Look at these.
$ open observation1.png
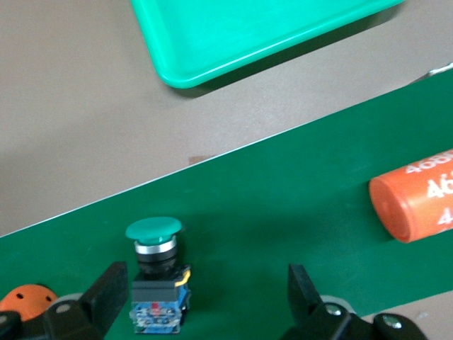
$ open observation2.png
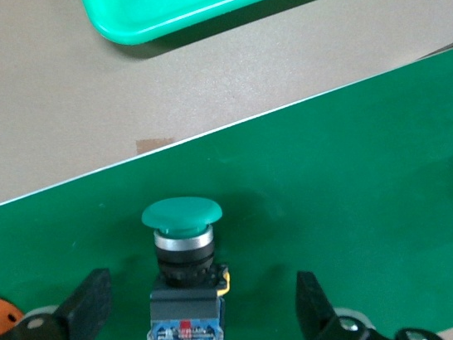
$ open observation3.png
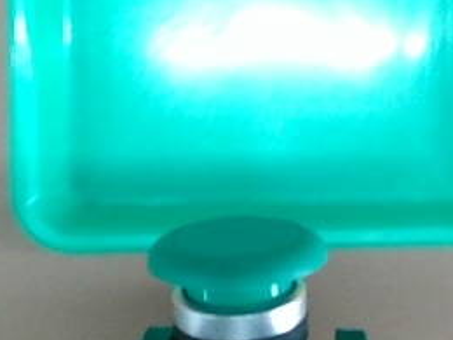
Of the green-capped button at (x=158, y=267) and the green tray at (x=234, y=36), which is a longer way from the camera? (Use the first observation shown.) The green tray.
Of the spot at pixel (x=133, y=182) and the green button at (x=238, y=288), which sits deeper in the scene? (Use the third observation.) The spot at pixel (x=133, y=182).
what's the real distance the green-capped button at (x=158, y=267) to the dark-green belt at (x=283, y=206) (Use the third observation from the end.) Around 0.098 m.
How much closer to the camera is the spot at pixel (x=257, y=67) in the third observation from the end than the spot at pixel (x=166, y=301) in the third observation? 0.087 m.
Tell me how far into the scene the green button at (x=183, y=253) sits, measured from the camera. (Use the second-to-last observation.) Around 0.148 m.
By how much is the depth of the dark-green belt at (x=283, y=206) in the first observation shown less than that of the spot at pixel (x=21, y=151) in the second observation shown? 0.037 m.
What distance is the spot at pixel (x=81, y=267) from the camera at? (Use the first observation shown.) Around 0.221 m.
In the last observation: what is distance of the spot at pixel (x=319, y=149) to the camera Around 0.349 m.
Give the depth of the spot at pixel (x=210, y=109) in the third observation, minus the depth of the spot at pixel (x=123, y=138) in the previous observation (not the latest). 0.108 m.
